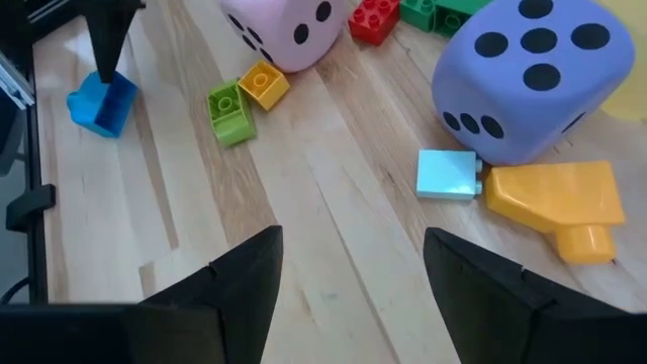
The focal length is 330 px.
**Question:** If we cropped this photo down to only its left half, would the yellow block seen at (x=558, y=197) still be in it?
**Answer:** no

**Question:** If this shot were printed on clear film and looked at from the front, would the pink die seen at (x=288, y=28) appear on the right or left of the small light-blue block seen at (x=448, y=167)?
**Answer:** left

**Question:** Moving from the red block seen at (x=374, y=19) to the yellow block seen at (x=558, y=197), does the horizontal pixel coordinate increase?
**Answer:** yes

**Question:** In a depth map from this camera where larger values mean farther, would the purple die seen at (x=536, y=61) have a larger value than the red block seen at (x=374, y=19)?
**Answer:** no

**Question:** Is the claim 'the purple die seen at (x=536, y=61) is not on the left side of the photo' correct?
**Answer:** yes

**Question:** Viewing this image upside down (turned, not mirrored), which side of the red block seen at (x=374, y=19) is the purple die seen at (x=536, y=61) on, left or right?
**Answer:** left

